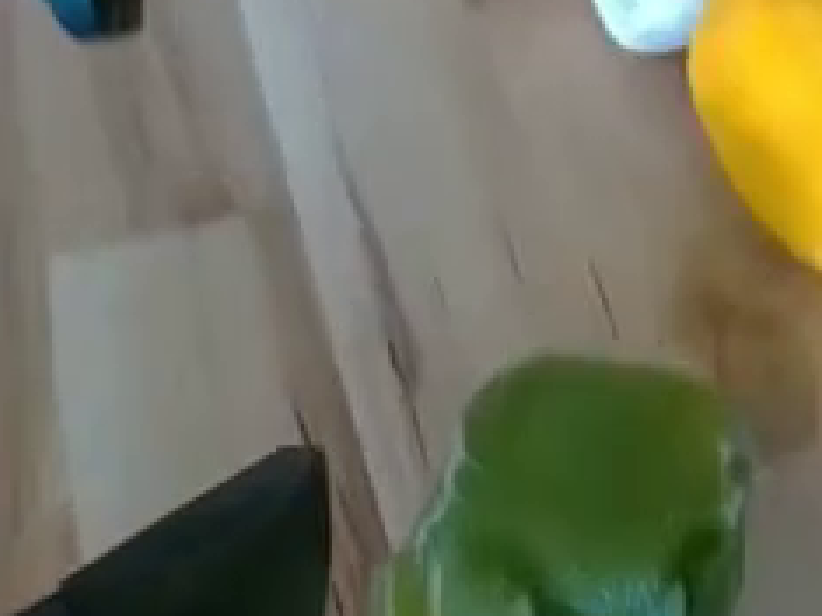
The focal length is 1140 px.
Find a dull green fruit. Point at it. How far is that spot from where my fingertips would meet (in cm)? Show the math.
Where the fingertips would meet: pixel (612, 505), depth ~ 11.0 cm
Dull green fruit: pixel (557, 589), depth ~ 12.4 cm
Ahead = object depth - fingertip depth = 12.4 - 11.0 = 1.4 cm
Right of the fingertips ~ -0.5 cm
Down from the fingertips ~ 1.2 cm
Distance = sqrt(ahead**2 + right**2 + down**2) = sqrt(1.4**2 + (-0.5)**2 + 1.2**2) = 1.9 cm
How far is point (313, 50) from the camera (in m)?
0.223
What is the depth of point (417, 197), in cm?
20.3
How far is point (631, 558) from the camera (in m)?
0.125
